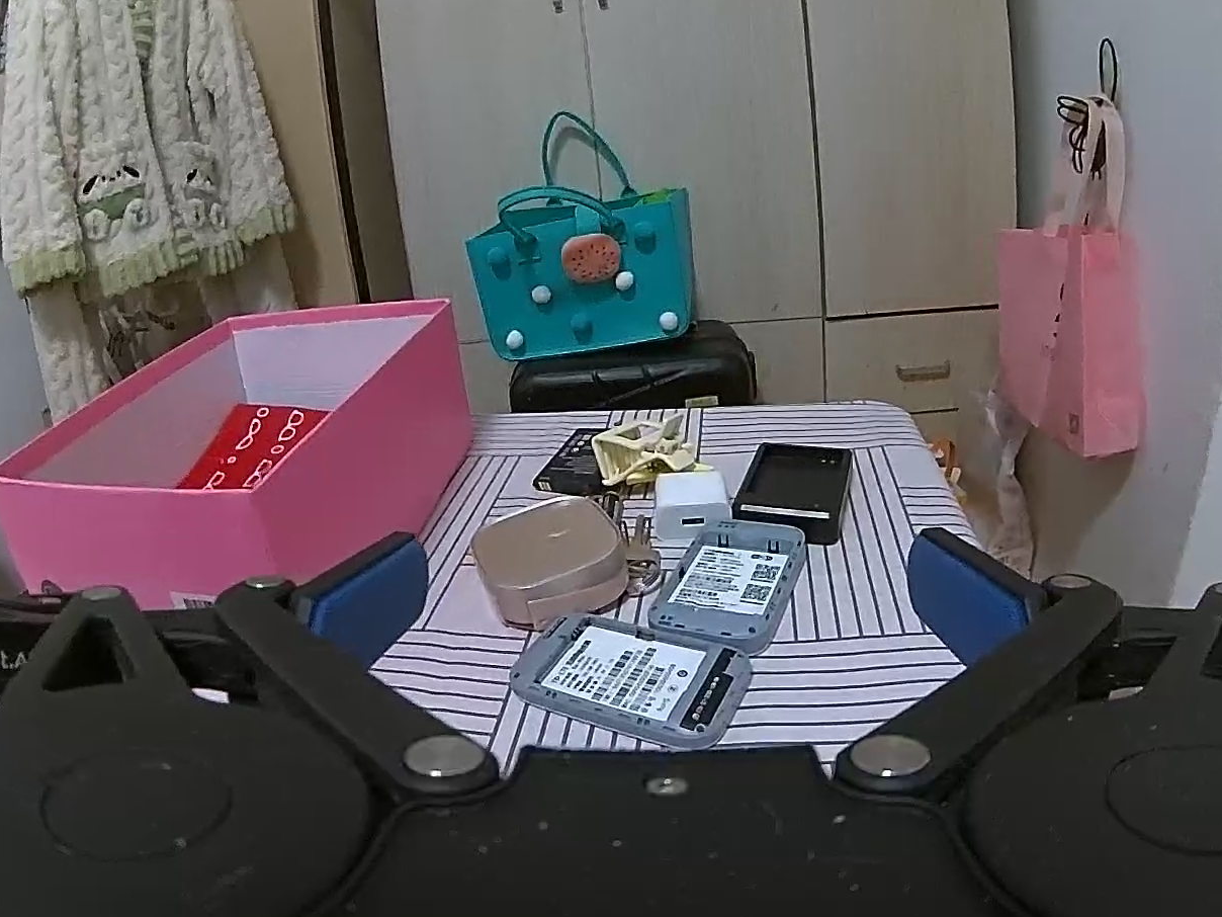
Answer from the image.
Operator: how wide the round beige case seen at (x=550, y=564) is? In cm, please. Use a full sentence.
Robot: The width across the round beige case seen at (x=550, y=564) works out to 7 centimeters.
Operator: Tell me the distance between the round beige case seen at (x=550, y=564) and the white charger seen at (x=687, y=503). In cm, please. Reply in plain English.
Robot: Straight-line distance, the round beige case seen at (x=550, y=564) to the white charger seen at (x=687, y=503): 10 centimeters.
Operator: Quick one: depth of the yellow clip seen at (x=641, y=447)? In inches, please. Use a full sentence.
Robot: Seen from the camera, the yellow clip seen at (x=641, y=447) lies at a depth of 18 inches.
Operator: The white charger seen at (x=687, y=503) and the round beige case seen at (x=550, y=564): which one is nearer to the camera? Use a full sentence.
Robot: Between the white charger seen at (x=687, y=503) and the round beige case seen at (x=550, y=564), the lens is nearest to the round beige case.
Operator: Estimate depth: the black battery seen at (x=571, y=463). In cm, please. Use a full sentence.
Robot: The depth of the black battery seen at (x=571, y=463) is 50 centimeters.
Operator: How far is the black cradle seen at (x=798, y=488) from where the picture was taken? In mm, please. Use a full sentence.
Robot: The black cradle seen at (x=798, y=488) is at a depth of 438 millimeters.
